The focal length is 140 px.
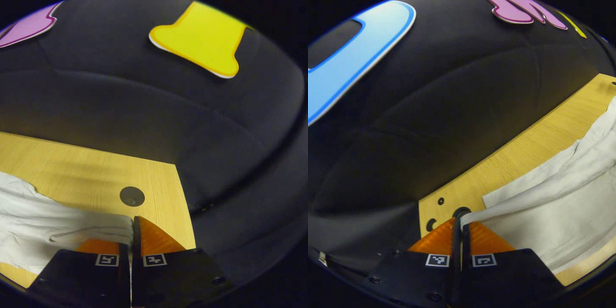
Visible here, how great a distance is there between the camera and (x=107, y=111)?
227 mm

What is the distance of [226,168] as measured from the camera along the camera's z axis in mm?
416

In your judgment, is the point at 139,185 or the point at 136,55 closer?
the point at 136,55

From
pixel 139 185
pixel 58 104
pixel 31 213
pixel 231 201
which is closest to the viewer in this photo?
pixel 31 213

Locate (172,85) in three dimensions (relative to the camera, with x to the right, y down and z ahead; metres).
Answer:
(0.035, -0.127, 0.199)

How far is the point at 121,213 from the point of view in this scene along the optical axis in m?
0.239

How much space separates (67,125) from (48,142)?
122mm

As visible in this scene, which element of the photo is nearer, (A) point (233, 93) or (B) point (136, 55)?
(B) point (136, 55)

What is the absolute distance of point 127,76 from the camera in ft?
0.582

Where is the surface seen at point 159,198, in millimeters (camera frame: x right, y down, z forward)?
(17, 121, 310)

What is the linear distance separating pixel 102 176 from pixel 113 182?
2.9 cm

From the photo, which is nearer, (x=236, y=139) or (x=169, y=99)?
(x=169, y=99)

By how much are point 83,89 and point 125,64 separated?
83mm

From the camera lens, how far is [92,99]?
7.87 inches

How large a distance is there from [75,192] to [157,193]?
19.0 centimetres

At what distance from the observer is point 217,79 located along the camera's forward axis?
0.191 meters

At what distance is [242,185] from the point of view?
1.303 feet

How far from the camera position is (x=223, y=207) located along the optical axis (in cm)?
43.2

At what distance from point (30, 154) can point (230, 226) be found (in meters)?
0.695

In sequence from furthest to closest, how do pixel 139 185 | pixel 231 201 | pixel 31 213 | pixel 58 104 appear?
pixel 231 201, pixel 139 185, pixel 58 104, pixel 31 213

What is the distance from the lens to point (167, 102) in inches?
8.85

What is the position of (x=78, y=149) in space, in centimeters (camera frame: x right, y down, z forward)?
(-19.6, -1.5, 32.1)

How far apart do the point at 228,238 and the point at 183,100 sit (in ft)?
1.829
